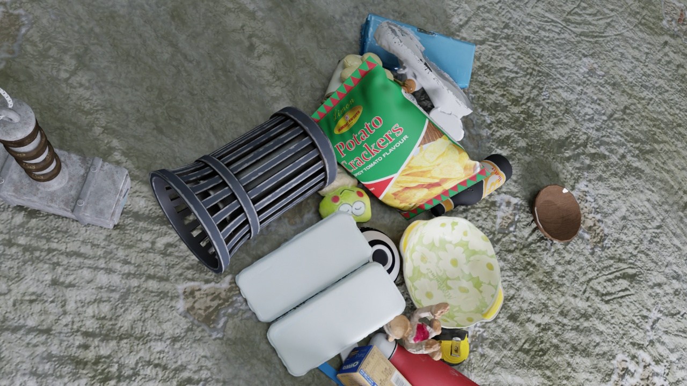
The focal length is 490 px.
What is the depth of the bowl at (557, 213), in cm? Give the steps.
Edges: (557, 184), (557, 241)
Actual span ≈ 11.4 cm
Apparent span = 241 - 184 = 57 px
Distance = focal length · actual span / apparent span = 490 · 11.4 / 57 = 98.0 cm
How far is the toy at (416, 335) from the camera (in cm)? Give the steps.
Edges: (383, 328), (441, 328)
Actual span ≈ 9.0 cm
Apparent span = 441 - 383 = 58 px
Distance = focal length · actual span / apparent span = 490 · 9.0 / 58 = 76.0 cm
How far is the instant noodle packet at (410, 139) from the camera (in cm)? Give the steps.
Edges: (338, 87), (448, 198)
Actual span ≈ 24.9 cm
Apparent span = √((448 - 338)² + (198 - 87)²) = 156 px
Distance = focal length · actual span / apparent span = 490 · 24.9 / 156 = 78.2 cm
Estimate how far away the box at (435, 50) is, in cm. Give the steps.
Edges: (360, 36), (472, 68)
Actual span ≈ 22.6 cm
Apparent span = √((472 - 360)² + (68 - 36)²) = 116 px
Distance = focal length · actual span / apparent span = 490 · 22.6 / 116 = 95.5 cm
